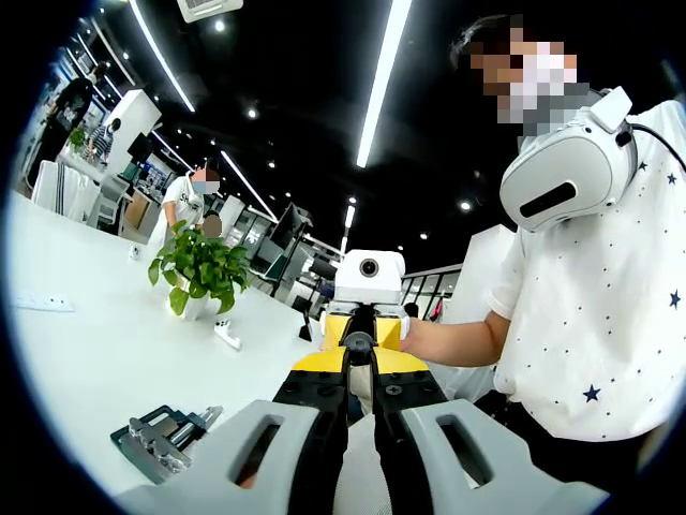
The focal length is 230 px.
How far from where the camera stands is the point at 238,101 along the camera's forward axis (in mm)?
2554

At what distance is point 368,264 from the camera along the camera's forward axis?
26.7 centimetres

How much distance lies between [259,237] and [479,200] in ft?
15.464

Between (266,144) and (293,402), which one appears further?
(266,144)

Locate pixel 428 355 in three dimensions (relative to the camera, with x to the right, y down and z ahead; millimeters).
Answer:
(121, 170, 333)

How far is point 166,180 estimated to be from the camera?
14.280ft

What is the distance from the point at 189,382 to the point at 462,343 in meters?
0.533

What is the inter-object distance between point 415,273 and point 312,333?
183.83 inches

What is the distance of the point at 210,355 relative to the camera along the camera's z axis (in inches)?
18.29

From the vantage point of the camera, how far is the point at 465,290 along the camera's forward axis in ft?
8.683

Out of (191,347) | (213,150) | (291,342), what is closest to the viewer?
(191,347)

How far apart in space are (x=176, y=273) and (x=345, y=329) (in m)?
0.630

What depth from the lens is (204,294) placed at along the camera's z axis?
56.8 centimetres

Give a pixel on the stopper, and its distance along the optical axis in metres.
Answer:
[356, 343], 0.123 metres

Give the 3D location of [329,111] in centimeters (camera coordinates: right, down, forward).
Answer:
(-30.9, -172.5, 237.9)

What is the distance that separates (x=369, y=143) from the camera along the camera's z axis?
6.907 feet

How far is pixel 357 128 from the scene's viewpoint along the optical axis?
98.53 inches

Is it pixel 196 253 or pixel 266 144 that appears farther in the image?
pixel 266 144
